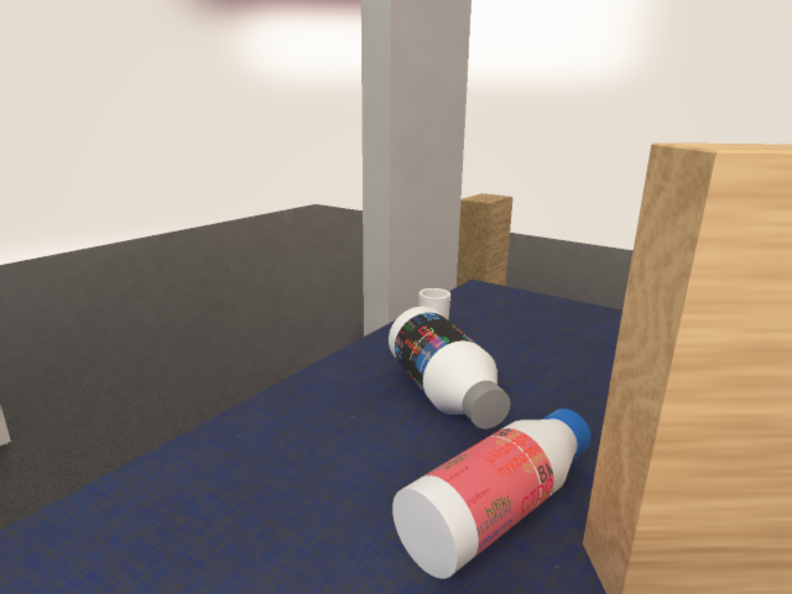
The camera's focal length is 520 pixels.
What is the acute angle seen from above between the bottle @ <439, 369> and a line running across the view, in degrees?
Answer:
70 deg
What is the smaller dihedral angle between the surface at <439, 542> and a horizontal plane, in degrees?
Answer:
90 deg
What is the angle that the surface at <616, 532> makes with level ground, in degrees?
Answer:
90 deg
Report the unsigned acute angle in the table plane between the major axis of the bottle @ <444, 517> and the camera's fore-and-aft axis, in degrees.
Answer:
48 deg
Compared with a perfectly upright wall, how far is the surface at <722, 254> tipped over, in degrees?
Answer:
0 deg
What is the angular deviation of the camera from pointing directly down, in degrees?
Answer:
70 deg
